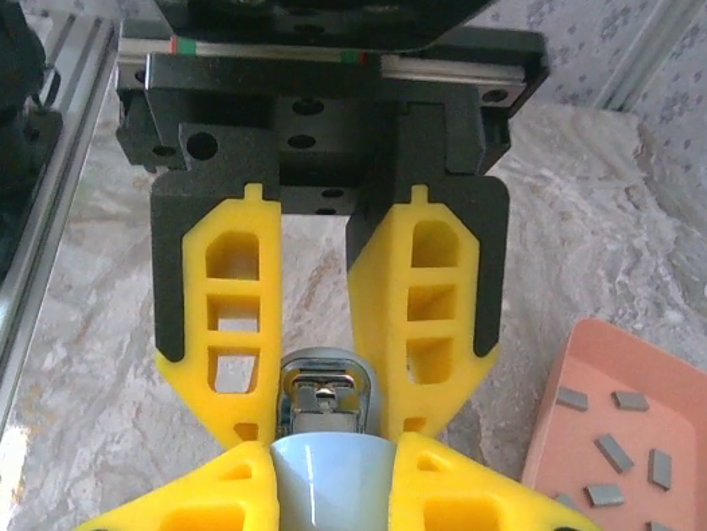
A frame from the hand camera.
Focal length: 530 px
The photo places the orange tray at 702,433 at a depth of 40.4 centimeters.
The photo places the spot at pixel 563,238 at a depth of 54.1 centimeters.
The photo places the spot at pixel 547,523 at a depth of 6.5 centimeters.
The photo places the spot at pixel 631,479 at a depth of 37.1 centimeters.
